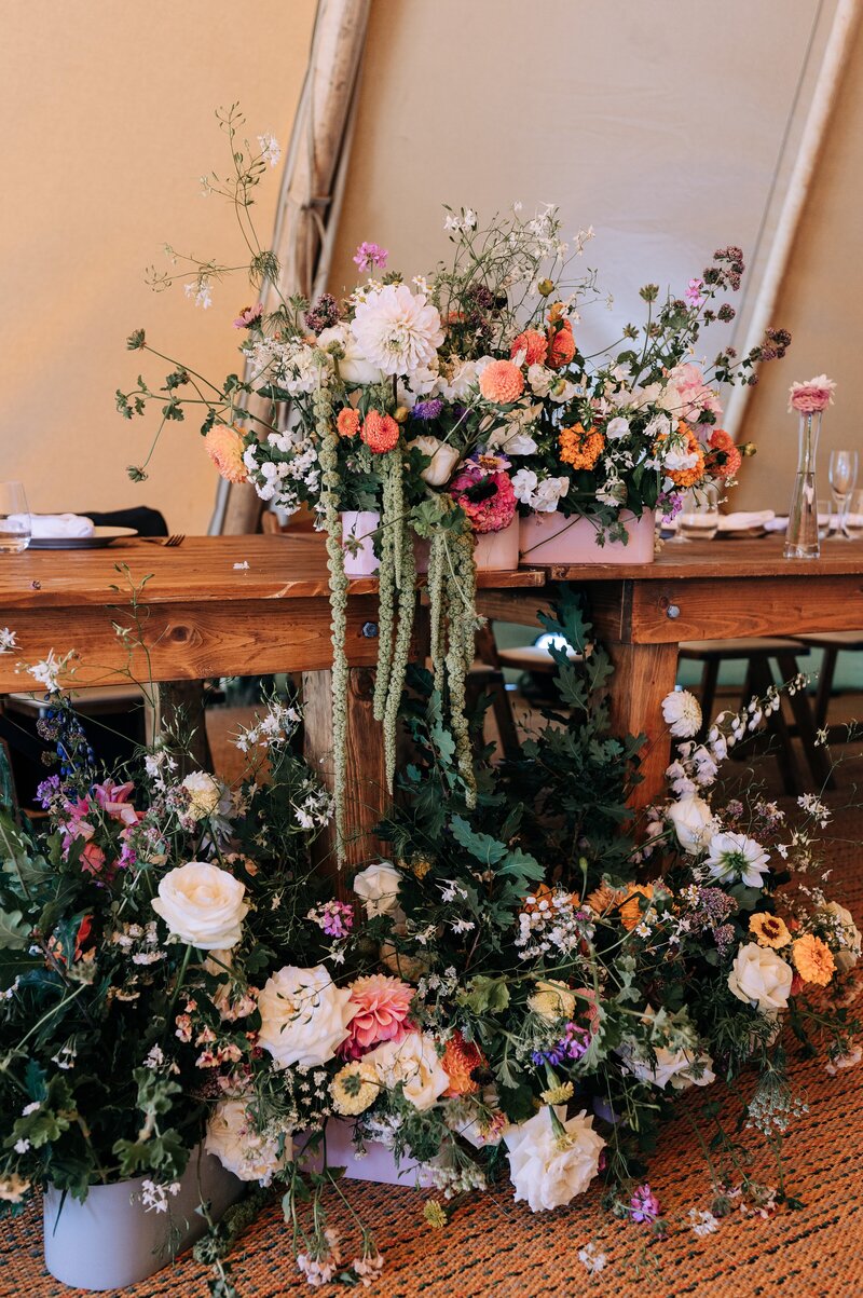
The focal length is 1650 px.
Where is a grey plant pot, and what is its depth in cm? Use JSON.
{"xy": [129, 1228], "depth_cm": 189.3}
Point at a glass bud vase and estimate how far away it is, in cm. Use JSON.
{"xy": [805, 494], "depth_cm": 256.1}
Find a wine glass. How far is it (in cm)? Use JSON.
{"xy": [843, 484], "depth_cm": 317.5}
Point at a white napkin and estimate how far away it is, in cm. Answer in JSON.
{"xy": [53, 524], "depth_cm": 267.9}
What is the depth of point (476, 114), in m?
3.650
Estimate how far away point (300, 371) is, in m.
2.080
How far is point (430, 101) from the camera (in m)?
3.596
